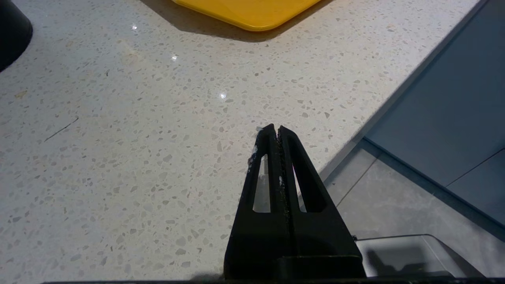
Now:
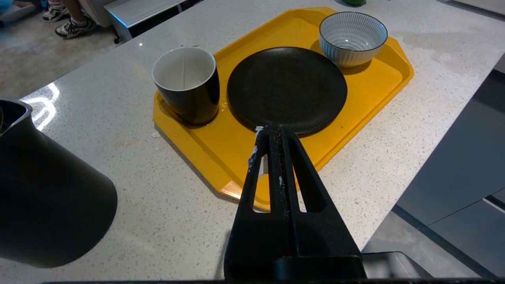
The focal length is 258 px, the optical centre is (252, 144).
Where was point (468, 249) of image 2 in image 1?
[494, 210]
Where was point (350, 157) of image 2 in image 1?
out of view
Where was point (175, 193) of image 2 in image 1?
[119, 26]
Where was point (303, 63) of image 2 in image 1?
out of view
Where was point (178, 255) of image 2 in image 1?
[110, 88]
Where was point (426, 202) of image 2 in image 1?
[445, 156]
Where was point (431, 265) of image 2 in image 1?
[449, 232]
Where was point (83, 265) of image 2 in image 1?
out of view
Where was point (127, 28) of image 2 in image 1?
out of view
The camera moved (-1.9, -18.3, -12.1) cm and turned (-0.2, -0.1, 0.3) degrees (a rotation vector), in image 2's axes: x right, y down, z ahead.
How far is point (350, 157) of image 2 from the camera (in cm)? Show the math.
Same point in image 1: out of view, so can't triangulate
Estimated depth ≈ 38.4 cm
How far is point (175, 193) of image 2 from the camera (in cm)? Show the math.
Same point in image 1: (119, 26)
Lens distortion: small
Without the rotation = (119, 26) rotated by (0.2, 0.1, -0.3) degrees = (119, 26)
Parallax in y = 26 - 193 = -167 px
Pixels from centre = 26 - 144 = -118 px
Depth = (focal length * move down - pixels from centre * move ahead) / parallax = (258 * (-18.3) - (-118) * (-12.1)) / (-167) = (-4721.4 - 1427.8) / (-167) = -6149.2 / (-167) = 36.8 cm
